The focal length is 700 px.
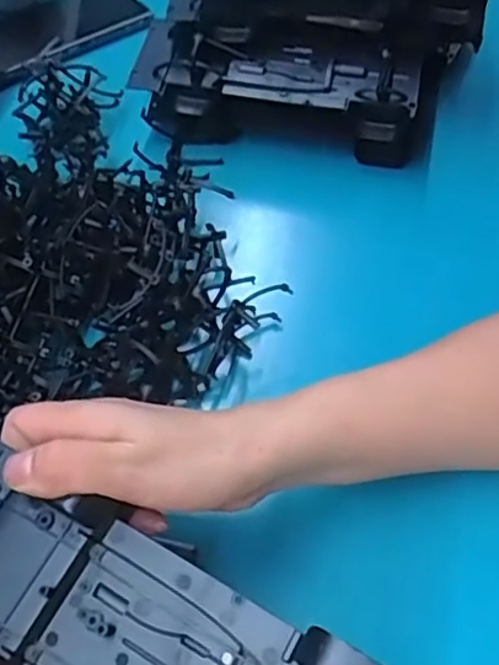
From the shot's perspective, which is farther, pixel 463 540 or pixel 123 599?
pixel 463 540

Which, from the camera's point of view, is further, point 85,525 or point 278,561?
point 278,561

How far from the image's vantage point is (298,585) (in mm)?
342

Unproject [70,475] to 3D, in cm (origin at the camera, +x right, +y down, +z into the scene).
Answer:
(-6.5, 5.2, 26.2)

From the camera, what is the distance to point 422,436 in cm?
30.8

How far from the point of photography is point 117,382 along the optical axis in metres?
0.380

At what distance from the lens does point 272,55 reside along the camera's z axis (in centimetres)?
45.8

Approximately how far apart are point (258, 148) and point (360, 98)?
80mm

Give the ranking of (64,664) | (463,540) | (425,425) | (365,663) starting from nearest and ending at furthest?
(365,663) → (64,664) → (425,425) → (463,540)

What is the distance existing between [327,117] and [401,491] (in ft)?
0.801

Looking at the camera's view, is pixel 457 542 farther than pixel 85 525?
Yes

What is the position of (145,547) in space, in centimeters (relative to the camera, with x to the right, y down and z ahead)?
(-3.9, 8.1, 27.1)

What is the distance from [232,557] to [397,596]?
83 mm

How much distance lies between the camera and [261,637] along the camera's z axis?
0.250 m

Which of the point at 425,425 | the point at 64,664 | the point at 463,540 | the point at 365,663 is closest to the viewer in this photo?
the point at 365,663

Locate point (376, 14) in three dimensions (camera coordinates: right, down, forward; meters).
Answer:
(0.083, -0.207, 0.445)

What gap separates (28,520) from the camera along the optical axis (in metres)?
0.277

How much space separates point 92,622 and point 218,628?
4.7cm

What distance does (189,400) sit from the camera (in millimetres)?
387

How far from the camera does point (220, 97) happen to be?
456 mm

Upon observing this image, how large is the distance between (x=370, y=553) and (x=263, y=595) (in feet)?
0.184

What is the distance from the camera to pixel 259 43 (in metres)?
0.460
